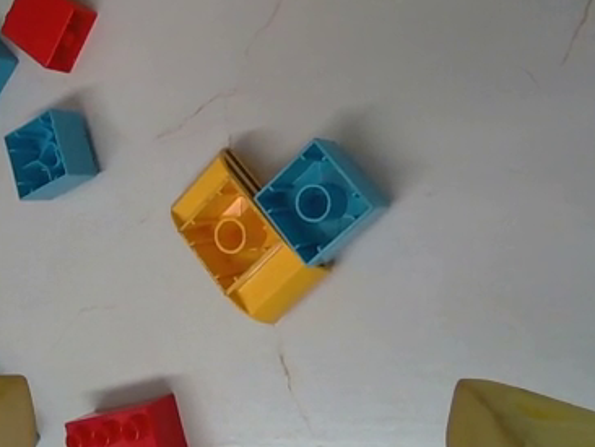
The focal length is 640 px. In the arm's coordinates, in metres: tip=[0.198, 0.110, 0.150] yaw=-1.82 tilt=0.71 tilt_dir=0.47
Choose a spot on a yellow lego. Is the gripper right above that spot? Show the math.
Yellow lego: pixel (239, 241)
Going straight down, the gripper lands at: (444, 297)
Offset right in the image ≈ -0.067 m
Offset up in the image ≈ 0.017 m
Image right, in the arm's axes = (cos(yaw), sin(yaw)) = (cos(-1.82), sin(-1.82)) = (-0.247, -0.969)
Image up, in the arm's axes = (-sin(yaw), cos(yaw)) = (0.969, -0.247)
Move = offset right · image right + offset up · image up = -0.067 · (-0.247, -0.969) + 0.017 · (0.969, -0.247) = (0.033, 0.061) m
Goal = tip + move = (0.198, 0.110) + (0.033, 0.061) = (0.231, 0.171) m
Length of the move = √(0.033² + 0.061²) = 0.069 m
Lined up (within 0.02 m)? 0.069 ≥ 0.02, so no
